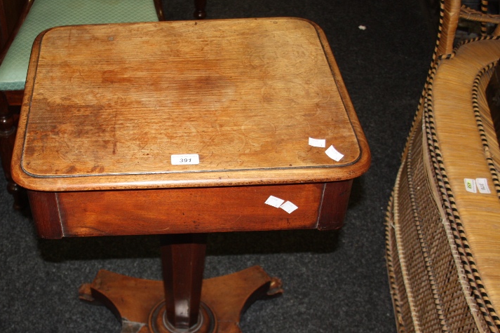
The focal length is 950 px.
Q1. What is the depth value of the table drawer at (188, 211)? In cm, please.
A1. 157.7 centimetres

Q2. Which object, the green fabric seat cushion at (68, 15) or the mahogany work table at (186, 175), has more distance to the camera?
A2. the green fabric seat cushion

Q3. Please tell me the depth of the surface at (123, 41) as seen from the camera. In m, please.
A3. 1.769 metres

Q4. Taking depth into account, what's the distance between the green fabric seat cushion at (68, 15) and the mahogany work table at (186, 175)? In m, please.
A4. 0.910 metres

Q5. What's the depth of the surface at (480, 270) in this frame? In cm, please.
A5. 173.0 centimetres

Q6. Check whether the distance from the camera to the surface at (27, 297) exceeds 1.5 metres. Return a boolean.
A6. true

